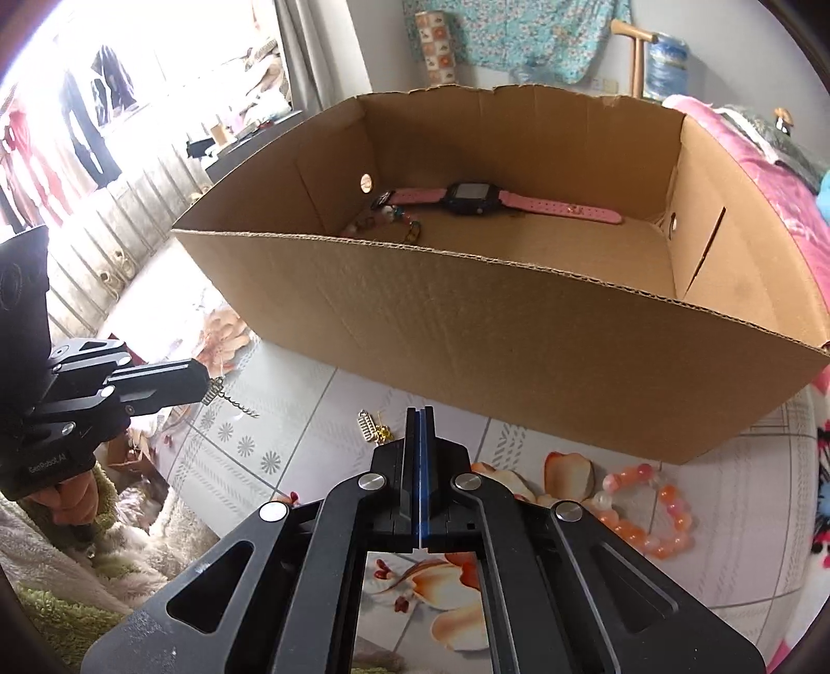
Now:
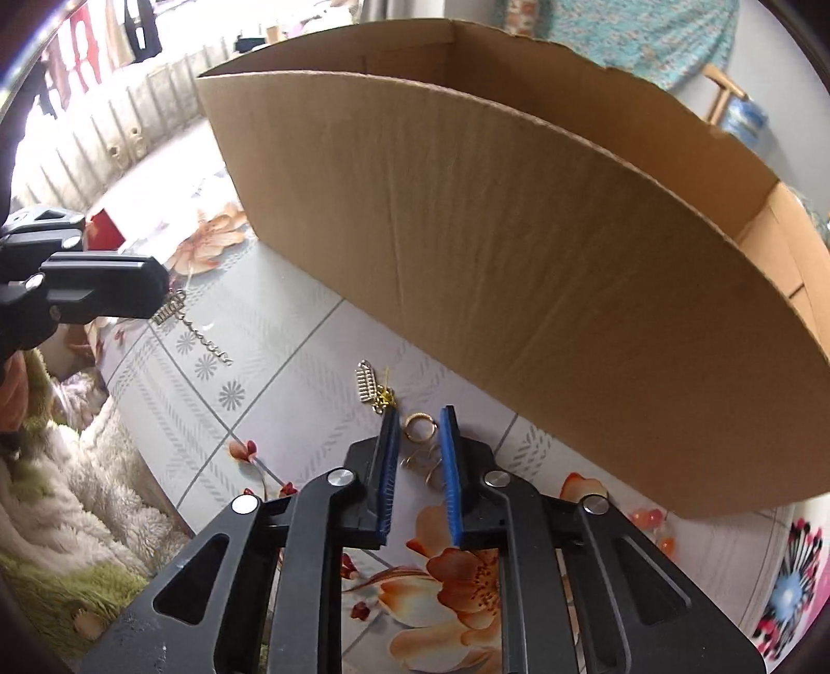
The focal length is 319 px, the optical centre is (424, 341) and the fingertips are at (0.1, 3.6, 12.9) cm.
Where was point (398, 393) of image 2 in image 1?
[392, 428]
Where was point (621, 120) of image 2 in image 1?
[523, 131]
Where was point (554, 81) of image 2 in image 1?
[457, 120]
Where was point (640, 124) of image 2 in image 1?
[540, 128]
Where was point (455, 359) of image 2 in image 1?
[431, 390]
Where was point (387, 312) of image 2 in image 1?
[370, 370]
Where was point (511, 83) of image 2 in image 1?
[425, 134]
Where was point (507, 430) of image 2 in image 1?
[484, 433]
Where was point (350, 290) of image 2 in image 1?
[339, 361]
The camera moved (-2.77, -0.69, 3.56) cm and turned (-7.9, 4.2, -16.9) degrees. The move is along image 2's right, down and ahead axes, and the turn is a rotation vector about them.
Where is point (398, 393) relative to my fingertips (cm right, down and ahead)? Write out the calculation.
Match in image 1: (392, 428)
Lens distortion: small
With the camera's turn undone = (392, 428) rotated by (7.9, -4.2, 16.9) degrees = (352, 367)
Disparity in x = 352 - 398 = -46 px
Pixels from centre = 352 - 424 = -72 px
Depth = (focal length * move right - pixels from centre * move ahead) / disparity = (319 * (-2.77) - (-72) * 3.56) / (-46) = (-883.63 - (-256.32)) / (-46) = -627.31 / (-46) = 13.6 cm
Right of the camera = (x - centre x) * depth / focal length = (398 - 424) * 13.6 / 319 = -1.1 cm
Down from the camera = (y - centre y) * depth / focal length = (393 - 341) * 13.6 / 319 = 2.2 cm
From the fingertips = (right, down, depth) - fingertips = (-1.1, 2.2, 13.6) - (0.1, 3.6, 12.9) = (-1.2, -1.4, 0.7) cm
Between the fingers? maybe
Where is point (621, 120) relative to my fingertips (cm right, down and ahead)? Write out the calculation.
Match in image 1: (523, 131)
Lens distortion: too large to triangulate
Depth: about 16.0 cm
Right of the camera: about 14.7 cm
Down from the camera: about -16.5 cm
From the fingertips = (right, down, depth) - fingertips = (14.7, -16.5, 16.0) - (0.1, 3.6, 12.9) = (14.6, -20.1, 3.1) cm
Between the fingers? no
